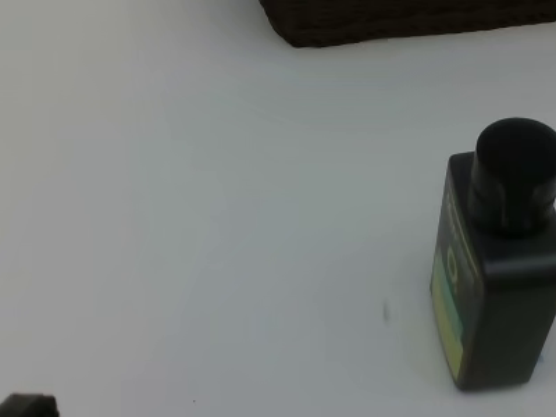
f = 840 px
**Which one is more distant from the lens: the point at x=7, y=342 or the pump bottle @ x=501, y=262?**
I think the point at x=7, y=342.

**distance camera the point at x=416, y=164**
Roughly 49.1 centimetres.

**The point at x=352, y=409 is how far from the camera?**
40.6 centimetres or so.

**What's the distance from my viewpoint to the point at x=278, y=392?**
Looks like 41.4 centimetres.

